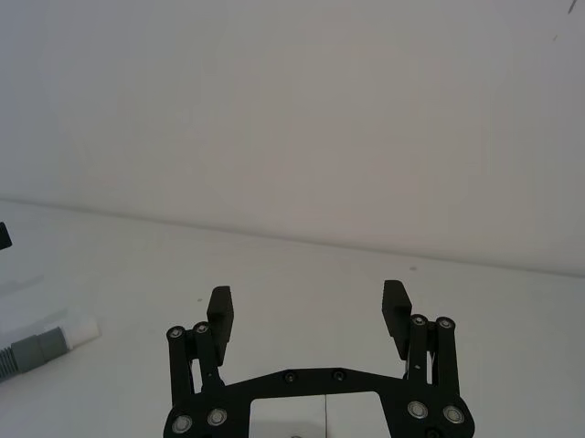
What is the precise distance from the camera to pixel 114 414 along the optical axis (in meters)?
0.266

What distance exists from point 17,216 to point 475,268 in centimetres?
67.3

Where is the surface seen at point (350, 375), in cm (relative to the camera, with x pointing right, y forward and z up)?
(1.8, 11.4, -5.0)

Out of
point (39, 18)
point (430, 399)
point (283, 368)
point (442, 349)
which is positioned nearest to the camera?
point (430, 399)

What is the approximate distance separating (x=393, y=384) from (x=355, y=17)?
0.392 meters

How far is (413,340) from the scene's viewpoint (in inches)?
5.28

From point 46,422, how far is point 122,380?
5.4cm

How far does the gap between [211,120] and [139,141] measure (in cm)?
11.8

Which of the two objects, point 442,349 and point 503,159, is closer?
point 442,349

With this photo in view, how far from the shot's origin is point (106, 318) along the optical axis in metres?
0.360

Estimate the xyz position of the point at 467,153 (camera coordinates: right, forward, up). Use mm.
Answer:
(212, 438, 80)

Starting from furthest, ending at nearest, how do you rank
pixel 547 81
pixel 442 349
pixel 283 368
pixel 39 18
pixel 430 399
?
pixel 39 18 > pixel 547 81 > pixel 283 368 > pixel 442 349 > pixel 430 399

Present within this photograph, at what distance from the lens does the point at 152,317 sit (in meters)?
0.363

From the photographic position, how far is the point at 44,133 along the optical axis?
20.91 inches

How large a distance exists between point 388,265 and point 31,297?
42.0 centimetres

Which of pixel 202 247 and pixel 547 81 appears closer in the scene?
pixel 547 81

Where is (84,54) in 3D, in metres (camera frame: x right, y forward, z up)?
(-0.274, 0.464, 0.216)

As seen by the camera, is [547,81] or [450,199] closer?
[547,81]

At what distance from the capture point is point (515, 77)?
39.2 centimetres

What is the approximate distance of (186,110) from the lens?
47.7 cm

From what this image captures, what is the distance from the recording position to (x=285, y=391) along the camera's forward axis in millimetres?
110

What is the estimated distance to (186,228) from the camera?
539 mm

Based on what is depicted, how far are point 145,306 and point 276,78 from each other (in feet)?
0.994
